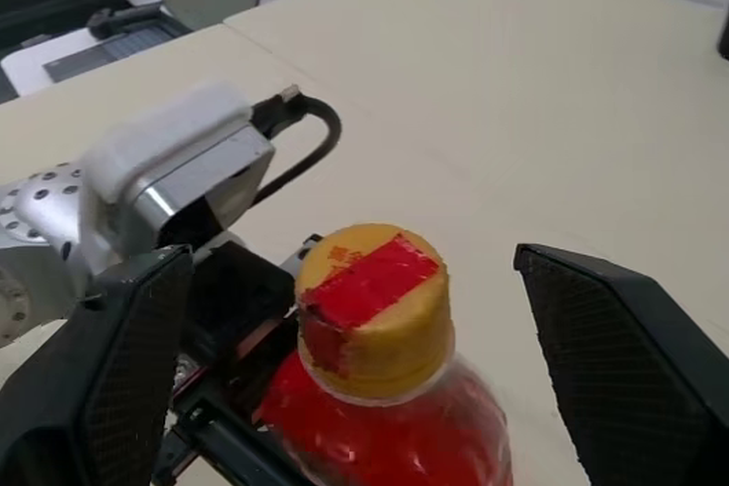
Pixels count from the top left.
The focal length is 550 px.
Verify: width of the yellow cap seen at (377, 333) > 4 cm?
nope

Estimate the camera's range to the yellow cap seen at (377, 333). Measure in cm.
approximately 9.3 cm

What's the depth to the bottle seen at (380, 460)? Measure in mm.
approximately 114 mm

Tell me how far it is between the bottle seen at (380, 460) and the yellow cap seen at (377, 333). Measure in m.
approximately 0.038 m

